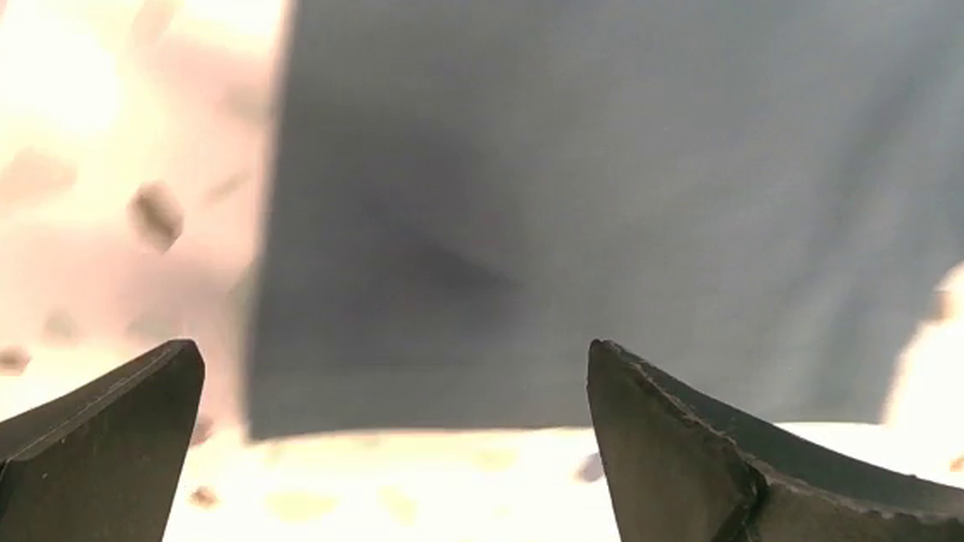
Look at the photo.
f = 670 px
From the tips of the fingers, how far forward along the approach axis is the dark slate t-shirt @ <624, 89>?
It's 5.1 centimeters.
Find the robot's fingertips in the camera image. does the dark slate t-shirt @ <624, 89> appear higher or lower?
The dark slate t-shirt @ <624, 89> is higher in the camera image.
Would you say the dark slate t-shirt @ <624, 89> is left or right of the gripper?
Should be right.
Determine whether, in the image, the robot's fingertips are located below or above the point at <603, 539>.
The robot's fingertips appear above the point at <603, 539> in the image.
